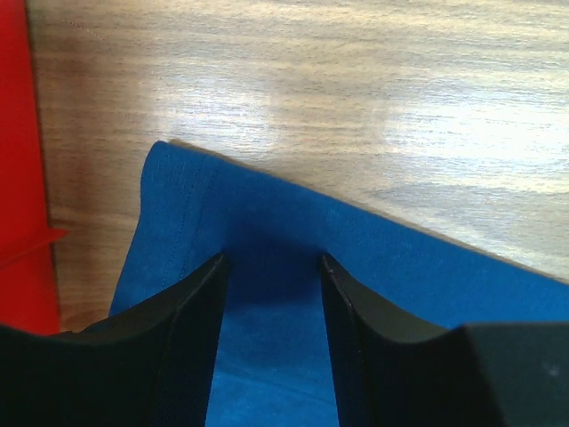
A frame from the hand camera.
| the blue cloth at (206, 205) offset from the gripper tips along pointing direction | 1.6 centimetres |
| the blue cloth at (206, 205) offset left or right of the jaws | left 2.7 centimetres |
